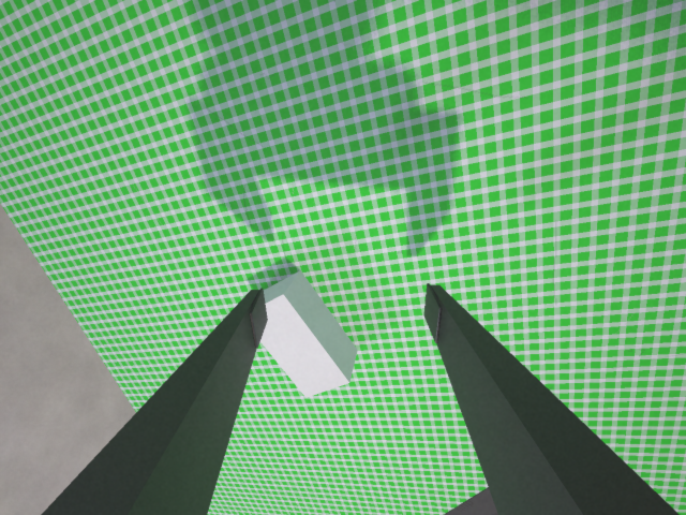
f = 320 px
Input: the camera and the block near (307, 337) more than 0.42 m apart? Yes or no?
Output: No.
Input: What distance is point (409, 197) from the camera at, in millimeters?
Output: 169 mm.
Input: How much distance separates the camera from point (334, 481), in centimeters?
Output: 28 cm.
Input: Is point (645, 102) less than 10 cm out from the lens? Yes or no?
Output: No.
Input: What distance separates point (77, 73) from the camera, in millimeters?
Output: 178 mm.
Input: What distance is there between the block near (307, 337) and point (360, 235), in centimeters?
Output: 7 cm.
